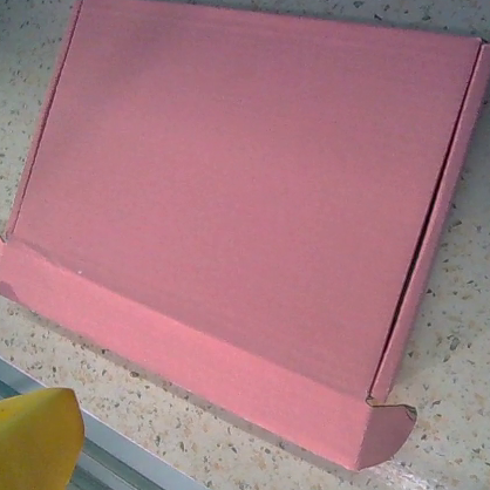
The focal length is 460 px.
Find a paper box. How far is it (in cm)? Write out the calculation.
Location: (235, 191)
Edges: (192, 391), (275, 16)
Apparent size = sqrt((275 - 192)^2 + (391 - 16)^2) = 384 px
Real size: about 15.4 cm
Depth = focal length * real size / apparent size = 460 * 15.4 / 384 = 18.4 cm
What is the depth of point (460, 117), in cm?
15.5
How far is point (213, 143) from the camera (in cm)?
18.8
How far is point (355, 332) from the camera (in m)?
0.160
